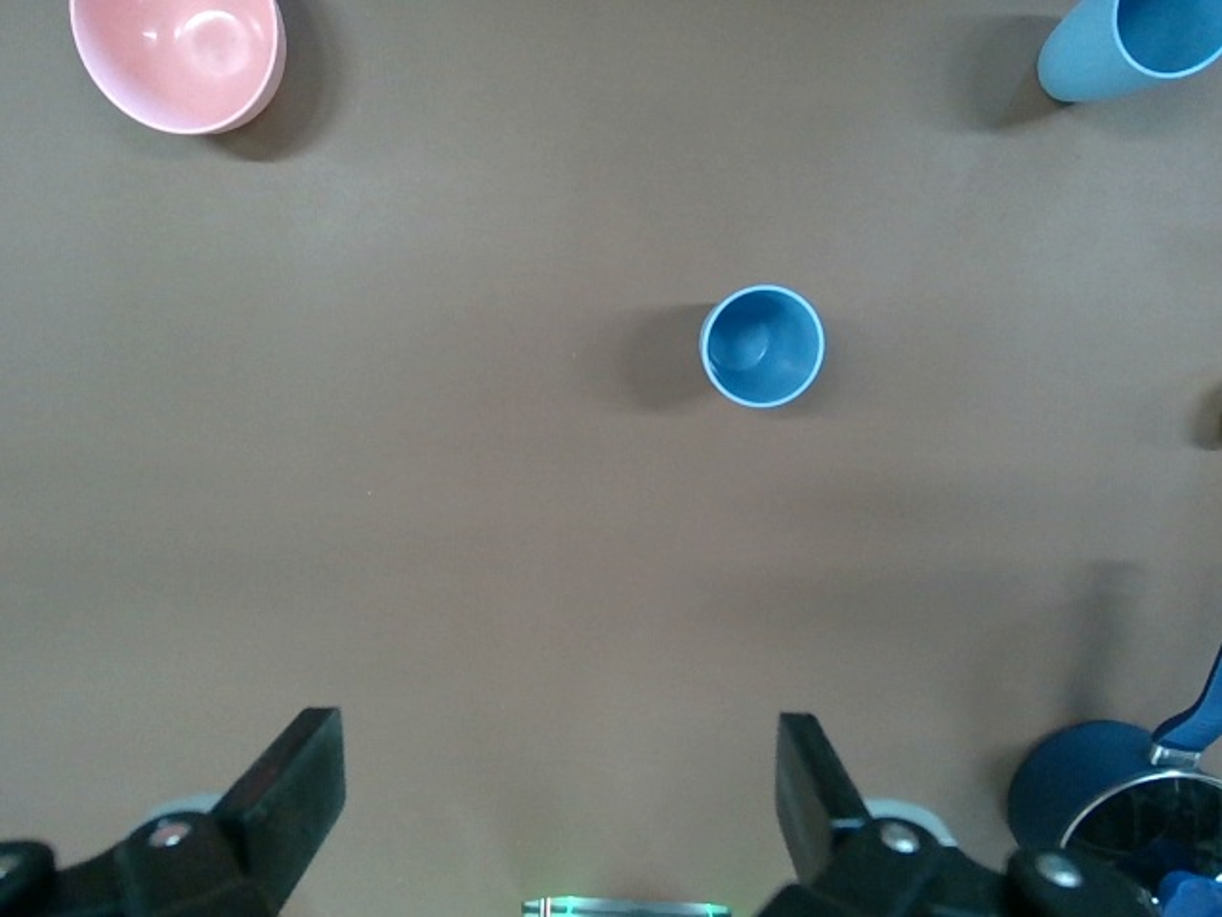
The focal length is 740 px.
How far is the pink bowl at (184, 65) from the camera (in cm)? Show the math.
Physical size ~ 13.0 cm
Opposite edges: (84, 66), (283, 66)
Size in pixels = 283 - 84 = 199 px
Depth = focal length * physical size / size in pixels = 740 * 13.0 / 199 = 48.3 cm
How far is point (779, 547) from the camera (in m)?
0.616
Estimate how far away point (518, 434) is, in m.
0.596
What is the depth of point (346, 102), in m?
0.544
